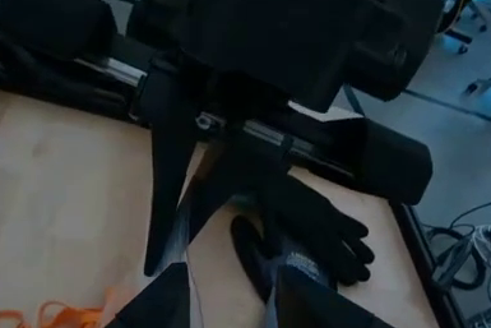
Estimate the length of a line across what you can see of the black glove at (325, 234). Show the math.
Actual size: about 15.1 cm
Opposite edges: (257, 196), (372, 260)
Apparent size = sqrt((372 - 257)^2 + (260 - 196)^2) = 132 px
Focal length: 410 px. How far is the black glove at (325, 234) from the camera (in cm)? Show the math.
Distance from the camera = focal length * actual size / apparent size = 410 * 15.1 / 132 = 46.9 cm
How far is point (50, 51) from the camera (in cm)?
15.6
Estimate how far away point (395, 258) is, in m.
0.519
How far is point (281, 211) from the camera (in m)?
0.449
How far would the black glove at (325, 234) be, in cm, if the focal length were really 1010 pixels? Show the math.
Distance from the camera = focal length * actual size / apparent size = 1010 * 15.1 / 132 = 115.5 cm
